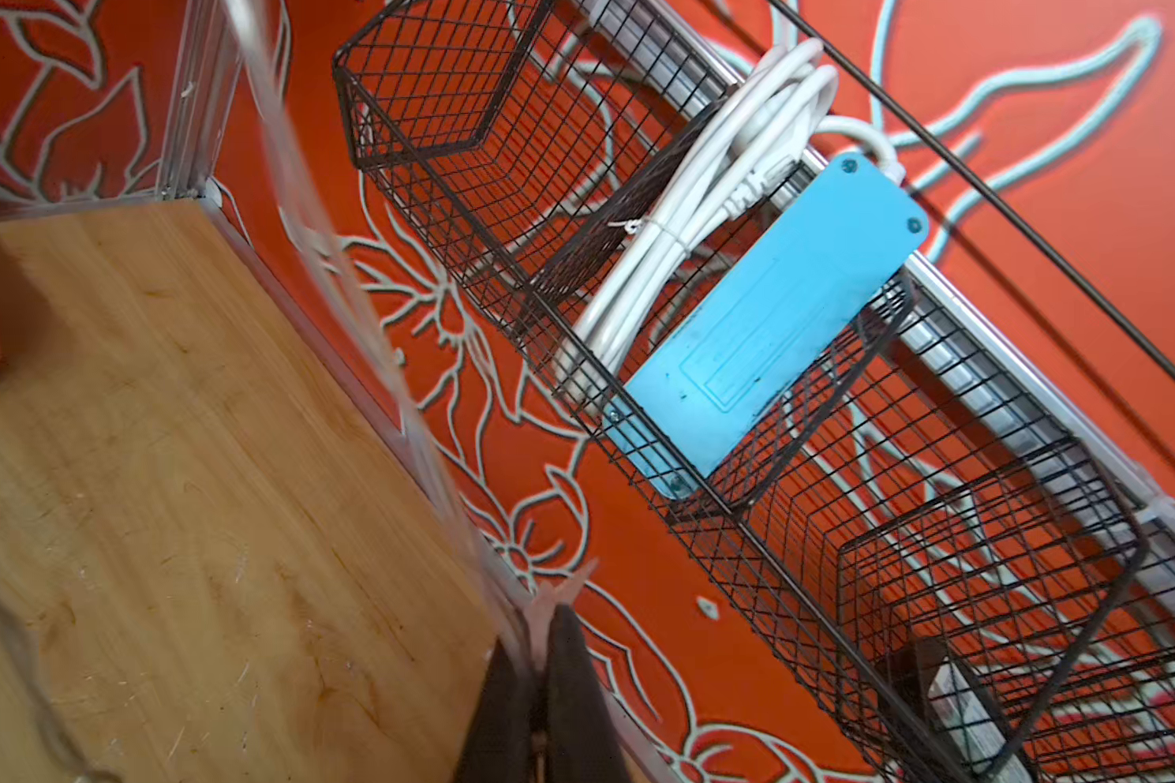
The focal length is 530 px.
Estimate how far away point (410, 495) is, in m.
0.48
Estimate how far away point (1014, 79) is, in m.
0.25
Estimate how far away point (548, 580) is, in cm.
50.2
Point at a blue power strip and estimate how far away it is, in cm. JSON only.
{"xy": [827, 256], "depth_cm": 22.8}
